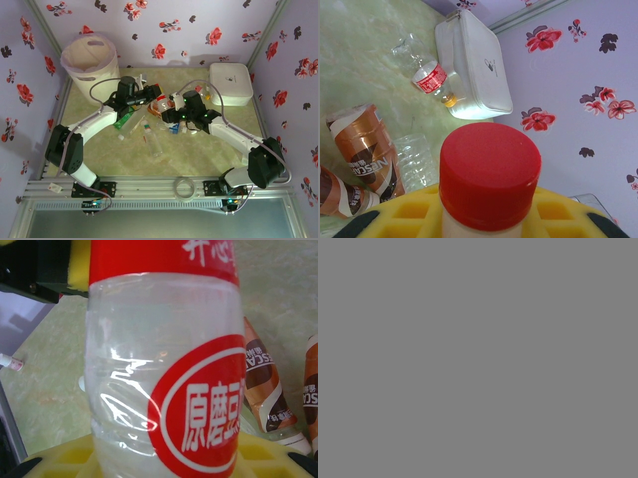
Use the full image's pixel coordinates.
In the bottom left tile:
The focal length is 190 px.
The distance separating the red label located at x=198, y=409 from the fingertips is 5cm.
